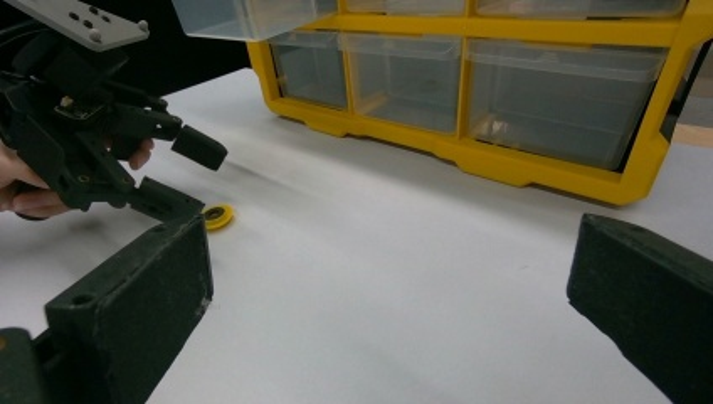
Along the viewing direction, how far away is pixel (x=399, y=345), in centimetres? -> 18.3
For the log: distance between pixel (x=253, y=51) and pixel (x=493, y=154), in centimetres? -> 29.8
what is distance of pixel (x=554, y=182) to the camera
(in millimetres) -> 265
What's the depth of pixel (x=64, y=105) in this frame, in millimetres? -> 231
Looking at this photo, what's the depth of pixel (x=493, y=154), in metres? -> 0.286
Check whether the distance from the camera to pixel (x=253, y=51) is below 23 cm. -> no
